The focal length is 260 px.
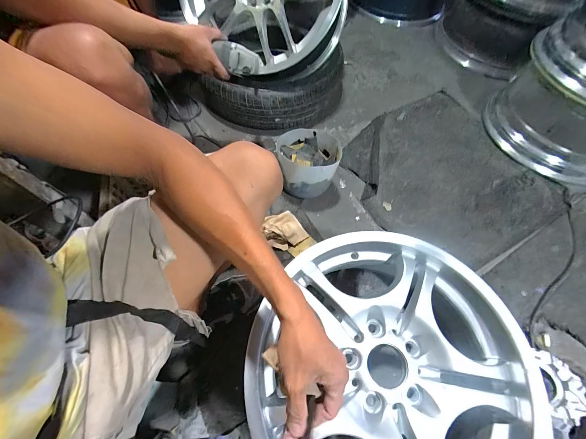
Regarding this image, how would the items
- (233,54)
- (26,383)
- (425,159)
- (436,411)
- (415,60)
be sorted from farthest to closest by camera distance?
1. (415,60)
2. (425,159)
3. (233,54)
4. (436,411)
5. (26,383)

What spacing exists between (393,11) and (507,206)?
0.992m

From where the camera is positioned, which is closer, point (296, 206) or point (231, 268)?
point (231, 268)

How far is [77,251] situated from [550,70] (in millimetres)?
1244

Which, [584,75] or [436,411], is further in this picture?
[584,75]

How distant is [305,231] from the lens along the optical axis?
0.731m

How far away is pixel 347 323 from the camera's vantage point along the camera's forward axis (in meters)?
0.473

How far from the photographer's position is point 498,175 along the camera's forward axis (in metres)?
0.812

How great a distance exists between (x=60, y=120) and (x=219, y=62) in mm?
511

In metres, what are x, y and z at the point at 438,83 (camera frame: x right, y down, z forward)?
(0.596, -0.556, 1.059)

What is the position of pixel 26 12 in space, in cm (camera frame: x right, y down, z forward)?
(-38.9, -30.3, 37.8)

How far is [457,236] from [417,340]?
1.432ft

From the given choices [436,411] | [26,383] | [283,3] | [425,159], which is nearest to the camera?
[26,383]

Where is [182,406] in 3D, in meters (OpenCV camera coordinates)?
(-0.235, 0.400, 0.553)

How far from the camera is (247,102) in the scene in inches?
32.82

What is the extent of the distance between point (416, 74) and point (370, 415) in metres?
1.216

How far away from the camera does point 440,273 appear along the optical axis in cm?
50.7

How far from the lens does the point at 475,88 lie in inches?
41.86

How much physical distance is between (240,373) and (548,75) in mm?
1188

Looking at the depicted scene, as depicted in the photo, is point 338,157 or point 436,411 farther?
point 338,157

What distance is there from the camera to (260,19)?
762 mm

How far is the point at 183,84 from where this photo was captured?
3.184 ft

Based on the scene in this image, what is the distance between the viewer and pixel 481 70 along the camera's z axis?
1.052 m
